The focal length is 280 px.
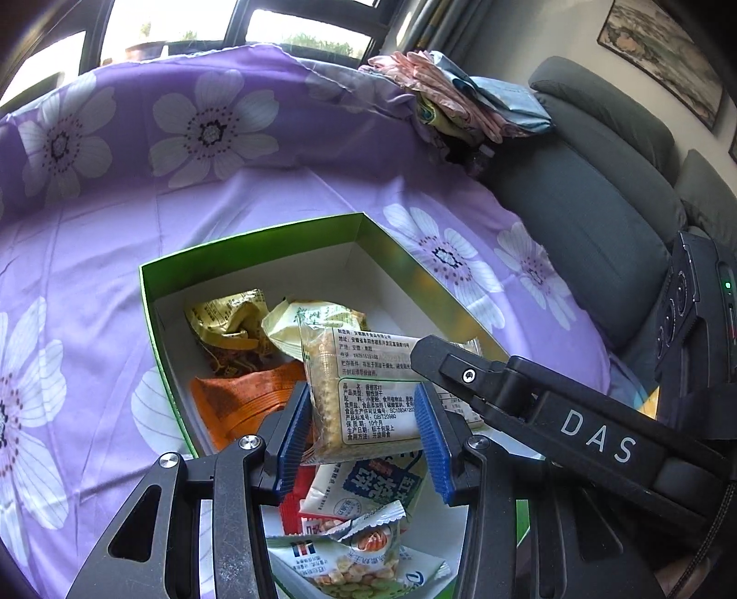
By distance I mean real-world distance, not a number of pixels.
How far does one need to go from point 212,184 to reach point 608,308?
83.5 cm

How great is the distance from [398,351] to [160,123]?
0.510m

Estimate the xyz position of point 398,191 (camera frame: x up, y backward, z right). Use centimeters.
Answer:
(21.8, -46.7, 5.7)

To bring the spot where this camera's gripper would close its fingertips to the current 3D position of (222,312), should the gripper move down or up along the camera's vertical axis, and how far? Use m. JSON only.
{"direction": "up", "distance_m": 0.037}

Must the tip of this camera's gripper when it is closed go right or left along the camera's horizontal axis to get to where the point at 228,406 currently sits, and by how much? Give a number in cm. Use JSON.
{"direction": "left", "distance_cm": 7.6}

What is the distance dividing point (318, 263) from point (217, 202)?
0.170m

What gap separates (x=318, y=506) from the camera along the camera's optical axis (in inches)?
4.93

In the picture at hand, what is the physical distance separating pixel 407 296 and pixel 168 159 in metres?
0.436

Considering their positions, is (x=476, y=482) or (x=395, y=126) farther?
(x=395, y=126)

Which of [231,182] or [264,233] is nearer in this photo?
[264,233]

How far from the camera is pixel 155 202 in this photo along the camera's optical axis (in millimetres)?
277

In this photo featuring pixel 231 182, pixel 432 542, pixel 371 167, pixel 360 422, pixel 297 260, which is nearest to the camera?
pixel 360 422

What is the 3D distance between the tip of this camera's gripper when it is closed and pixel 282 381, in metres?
0.050

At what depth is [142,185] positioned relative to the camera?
29.1 cm

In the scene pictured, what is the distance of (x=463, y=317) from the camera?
0.210 meters

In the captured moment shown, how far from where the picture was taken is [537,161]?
21.91 inches

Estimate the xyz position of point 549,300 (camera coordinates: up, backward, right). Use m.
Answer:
(0.031, -0.490, 0.373)

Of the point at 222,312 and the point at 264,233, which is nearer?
the point at 222,312

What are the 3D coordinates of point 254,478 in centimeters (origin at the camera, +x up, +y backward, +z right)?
(-4.4, -6.3, -3.0)

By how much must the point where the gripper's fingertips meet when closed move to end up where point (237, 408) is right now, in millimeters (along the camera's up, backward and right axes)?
(-17, -9, -70)

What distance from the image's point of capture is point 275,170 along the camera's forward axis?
1.275 ft

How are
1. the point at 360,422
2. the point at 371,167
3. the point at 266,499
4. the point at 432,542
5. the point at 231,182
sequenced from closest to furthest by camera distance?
the point at 266,499 < the point at 360,422 < the point at 432,542 < the point at 231,182 < the point at 371,167

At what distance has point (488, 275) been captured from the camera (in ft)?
1.358

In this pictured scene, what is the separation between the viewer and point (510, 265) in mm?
503

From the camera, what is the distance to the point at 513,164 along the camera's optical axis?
57.3 cm

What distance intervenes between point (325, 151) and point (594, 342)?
2.194ft

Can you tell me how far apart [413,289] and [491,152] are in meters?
0.574
